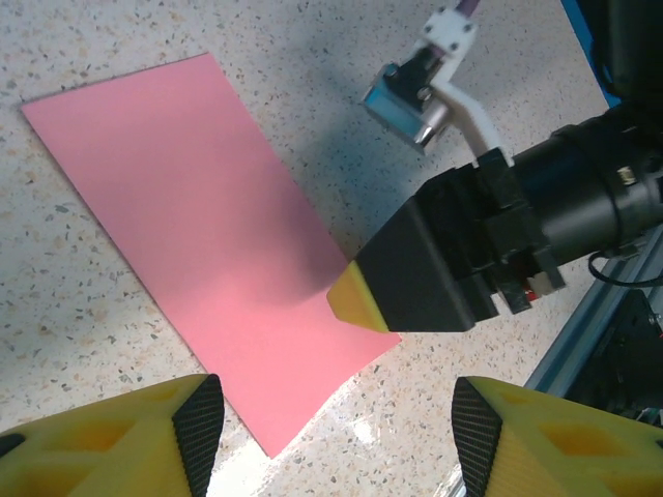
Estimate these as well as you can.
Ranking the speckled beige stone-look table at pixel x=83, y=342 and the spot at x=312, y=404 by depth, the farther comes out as the spot at x=312, y=404.
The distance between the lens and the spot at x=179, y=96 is 21 cm.
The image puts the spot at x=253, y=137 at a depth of 23 cm.
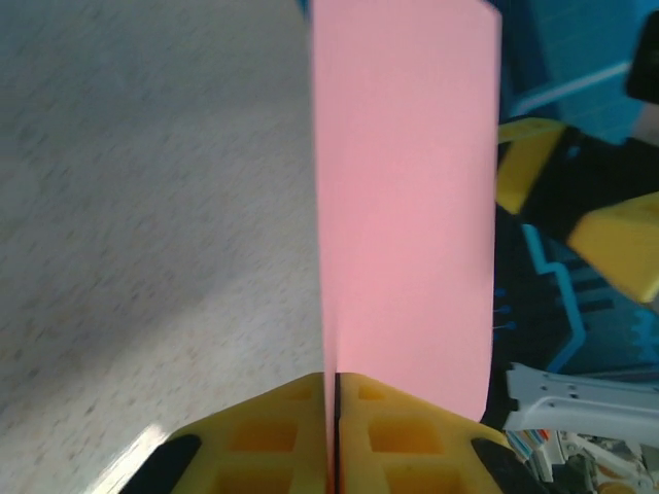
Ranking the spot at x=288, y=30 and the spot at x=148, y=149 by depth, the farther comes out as the spot at x=288, y=30.
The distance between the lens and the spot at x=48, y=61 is 25 cm.
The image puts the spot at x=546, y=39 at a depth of 58 cm.
